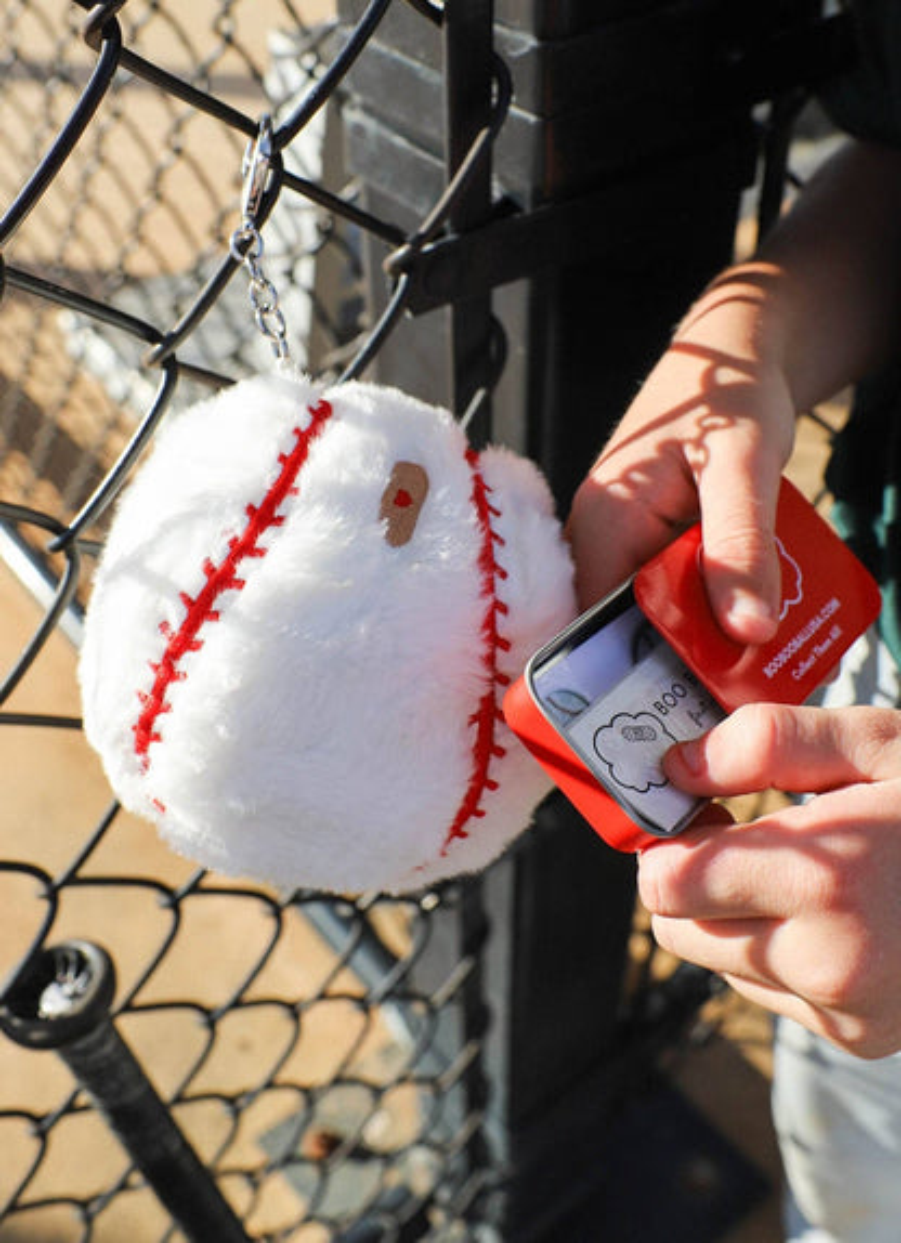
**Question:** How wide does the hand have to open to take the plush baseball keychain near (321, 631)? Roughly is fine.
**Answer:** ~12 centimeters

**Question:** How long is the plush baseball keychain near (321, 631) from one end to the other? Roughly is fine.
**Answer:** ~19 centimeters

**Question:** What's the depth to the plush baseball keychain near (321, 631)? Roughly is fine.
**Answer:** ~42 centimeters

